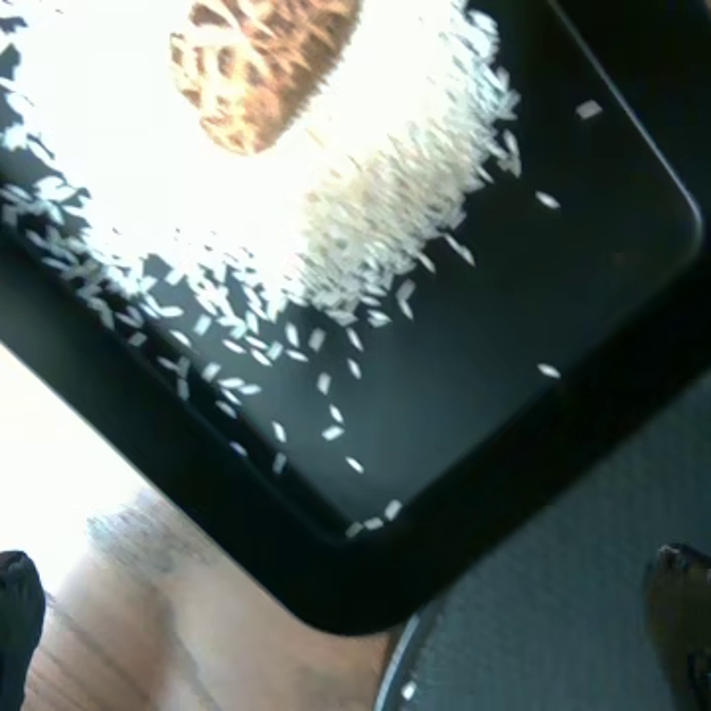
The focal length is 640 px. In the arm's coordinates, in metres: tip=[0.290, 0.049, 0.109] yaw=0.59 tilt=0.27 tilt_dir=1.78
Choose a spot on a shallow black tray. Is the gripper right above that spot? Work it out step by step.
Shallow black tray: pixel (627, 283)
Where the gripper would land: (303, 386)
Offset right in the image ~ 0.106 m
Offset up in the image ~ 0.035 m
Image right, in the arm's axes = (cos(yaw), sin(yaw)) = (cos(0.59), sin(0.59)) = (0.831, 0.556)
Image up, in the arm's axes = (-sin(yaw), cos(yaw)) = (-0.556, 0.831)
Move = offset right * image right + offset up * image up = 0.106 * (0.831, 0.556) + 0.035 * (-0.556, 0.831) = (0.069, 0.088) m
Goal = tip + move = (0.290, 0.049) + (0.069, 0.088) = (0.359, 0.137) m
Length of the move = sqrt(0.069**2 + 0.088**2) = 0.112 m
Lined up (within 0.02 m)? 0.112 >= 0.02, so no
